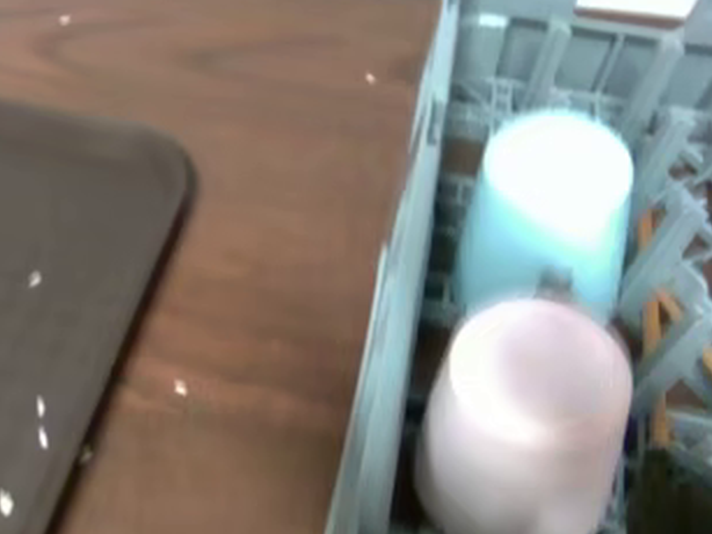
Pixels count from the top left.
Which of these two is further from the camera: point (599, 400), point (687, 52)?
Of point (599, 400) and point (687, 52), the more remote from the camera is point (687, 52).
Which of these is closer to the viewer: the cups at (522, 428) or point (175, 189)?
Between point (175, 189) and the cups at (522, 428), the nearer to the camera turns out to be the cups at (522, 428).
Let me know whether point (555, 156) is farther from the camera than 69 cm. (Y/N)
N
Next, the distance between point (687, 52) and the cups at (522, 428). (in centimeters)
The distance of point (687, 52) from the cups at (522, 428) is about 29.0 cm.
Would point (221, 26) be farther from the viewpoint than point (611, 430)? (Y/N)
Y
